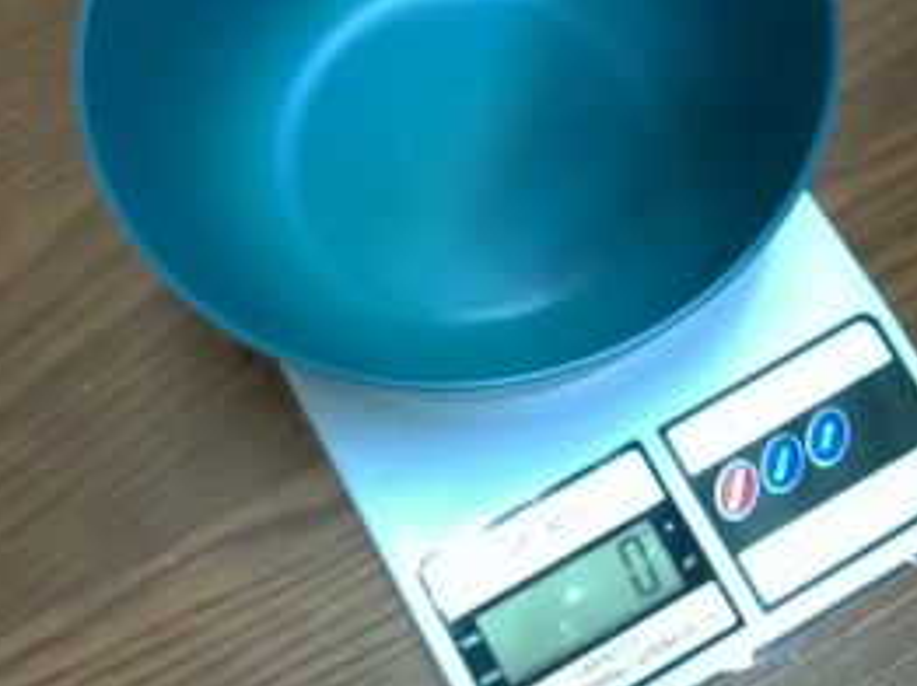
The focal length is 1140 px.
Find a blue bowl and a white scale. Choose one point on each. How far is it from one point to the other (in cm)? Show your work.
Blue bowl: at (467, 43), depth: about 31.6 cm
White scale: at (638, 512), depth: about 29.9 cm
Difference across the image: about 13.6 cm
Depth difference = 31.6 - 29.9 = 1.7 cm
Straight-line distance = sqrt(difference across the image^2 + depth difference^2) = sqrt(13.6^2 + 1.7^2) = 13.7 cm
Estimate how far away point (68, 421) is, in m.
0.331
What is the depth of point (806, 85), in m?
0.254
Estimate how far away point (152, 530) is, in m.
0.320
